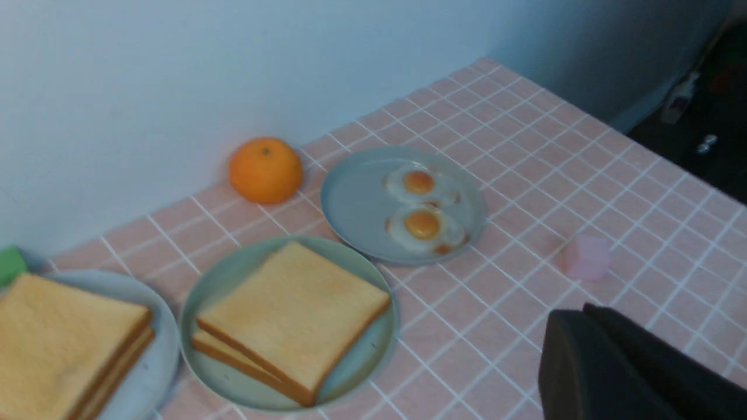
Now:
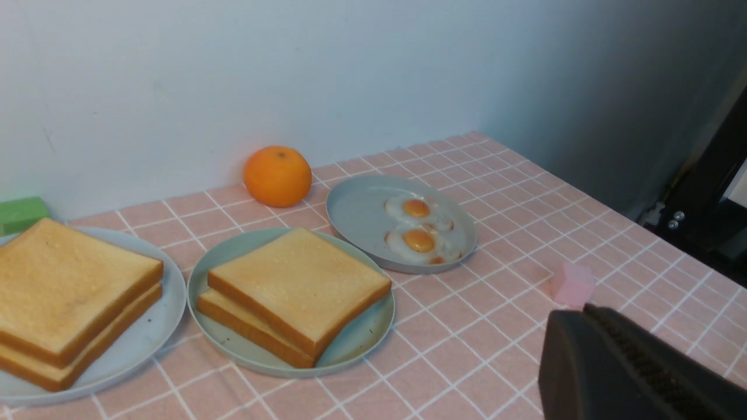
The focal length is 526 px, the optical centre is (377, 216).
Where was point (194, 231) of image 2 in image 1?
[184, 249]
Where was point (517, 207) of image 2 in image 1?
[530, 158]
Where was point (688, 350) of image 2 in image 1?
[707, 318]
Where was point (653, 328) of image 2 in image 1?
[671, 296]
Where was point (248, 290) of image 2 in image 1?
[238, 335]
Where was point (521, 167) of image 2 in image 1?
[535, 101]
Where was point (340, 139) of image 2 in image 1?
[330, 112]
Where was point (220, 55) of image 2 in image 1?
[177, 60]
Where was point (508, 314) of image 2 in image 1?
[516, 301]
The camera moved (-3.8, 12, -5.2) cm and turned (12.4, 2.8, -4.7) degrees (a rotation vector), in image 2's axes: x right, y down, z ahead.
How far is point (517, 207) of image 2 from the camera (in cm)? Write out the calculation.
Same point in image 1: (530, 158)
Lens distortion: small
Without the rotation = (530, 158) rotated by (-12.4, -2.8, 4.7) degrees = (502, 284)
Parallax in y = 284 - 207 = 77 px
Pixels from centre = 284 - 216 = 68 px
Depth = (focal length · move down - pixels from centre · move ahead) / parallax = (526 · 12 - 68 · (-5.2)) / 77 = (6312 - (-353.6)) / 77 = 6665.6 / 77 = 86.6 cm
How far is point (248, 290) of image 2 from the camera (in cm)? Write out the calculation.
Same point in image 1: (238, 335)
Lens distortion: small
Without the rotation = (238, 335) rotated by (-12.4, -2.8, 4.7) degrees = (183, 451)
Parallax in y = 451 - 290 = 161 px
Pixels from centre = 451 - 216 = 235 px
Depth = (focal length · move down - pixels from centre · move ahead) / parallax = (526 · 12 - 235 · (-5.2)) / 161 = (6312 - (-1222)) / 161 = 7534 / 161 = 46.8 cm
